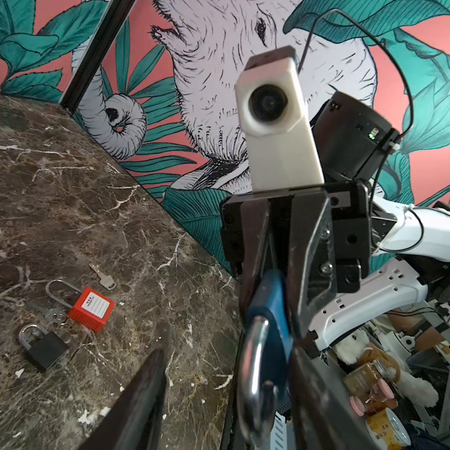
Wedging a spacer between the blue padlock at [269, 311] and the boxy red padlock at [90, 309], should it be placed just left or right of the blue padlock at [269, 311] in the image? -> Left.
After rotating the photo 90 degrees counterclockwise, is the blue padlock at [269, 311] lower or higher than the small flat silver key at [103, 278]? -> Higher.
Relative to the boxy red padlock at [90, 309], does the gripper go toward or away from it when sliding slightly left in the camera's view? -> Toward.
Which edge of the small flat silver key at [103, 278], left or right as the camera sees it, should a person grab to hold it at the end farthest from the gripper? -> Left.
